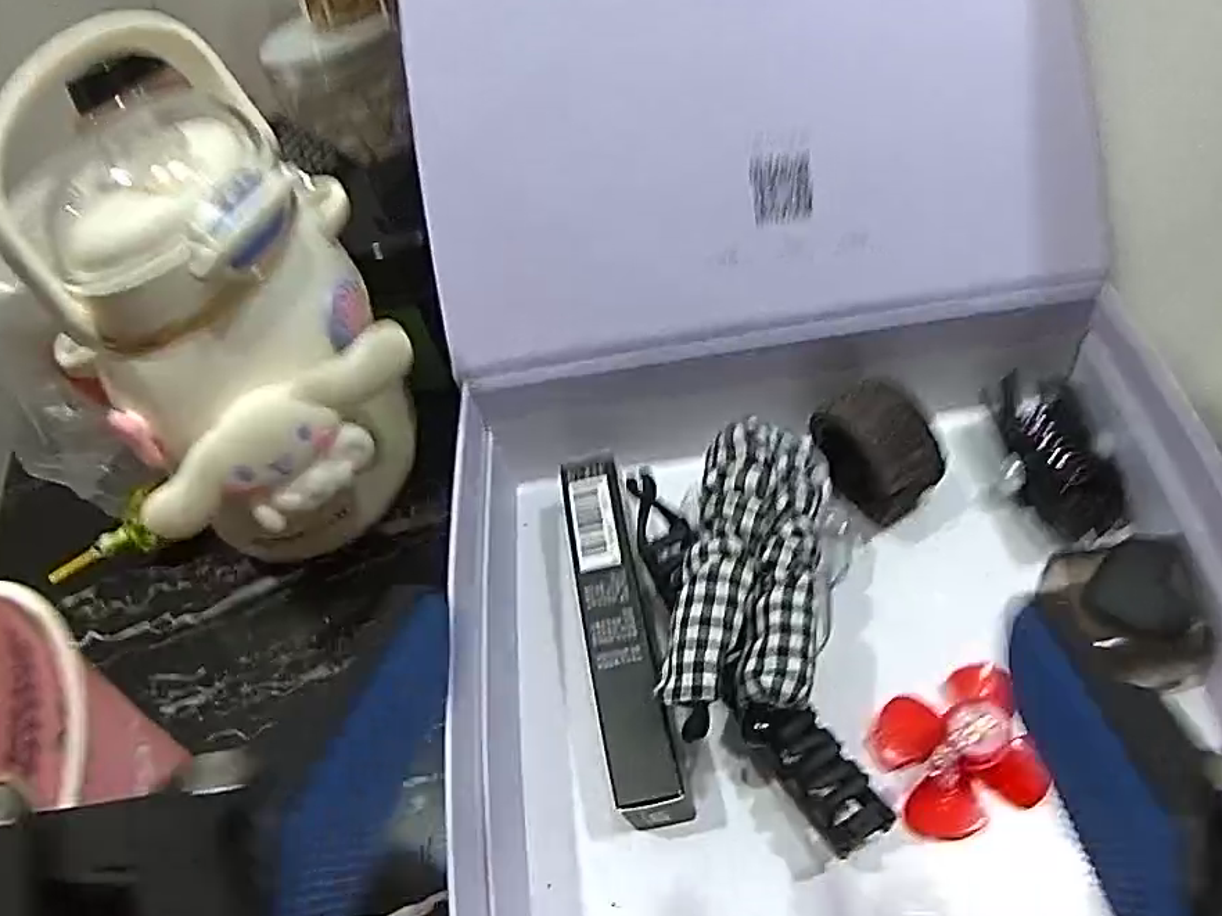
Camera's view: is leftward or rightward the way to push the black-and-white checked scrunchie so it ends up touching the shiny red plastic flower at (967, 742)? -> rightward
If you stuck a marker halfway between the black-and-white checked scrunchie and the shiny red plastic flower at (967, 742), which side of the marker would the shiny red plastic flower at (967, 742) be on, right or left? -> right
